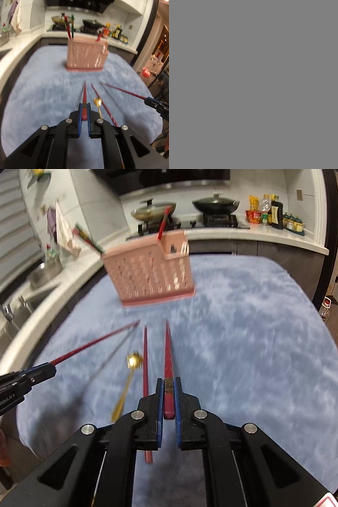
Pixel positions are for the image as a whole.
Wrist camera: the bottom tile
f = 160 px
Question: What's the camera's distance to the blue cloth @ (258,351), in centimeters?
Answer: Its depth is about 22.2 centimeters.

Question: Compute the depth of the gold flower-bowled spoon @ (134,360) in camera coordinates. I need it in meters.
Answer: 0.250 meters from the camera.

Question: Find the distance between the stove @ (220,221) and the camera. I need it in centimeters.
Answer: Somewhere near 80.2 centimeters.

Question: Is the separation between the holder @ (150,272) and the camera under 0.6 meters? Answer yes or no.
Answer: yes

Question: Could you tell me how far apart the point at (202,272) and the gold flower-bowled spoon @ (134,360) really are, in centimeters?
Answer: Estimated: 32.0 centimeters.

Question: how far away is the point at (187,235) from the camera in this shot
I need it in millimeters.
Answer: I'd say 708 millimeters.

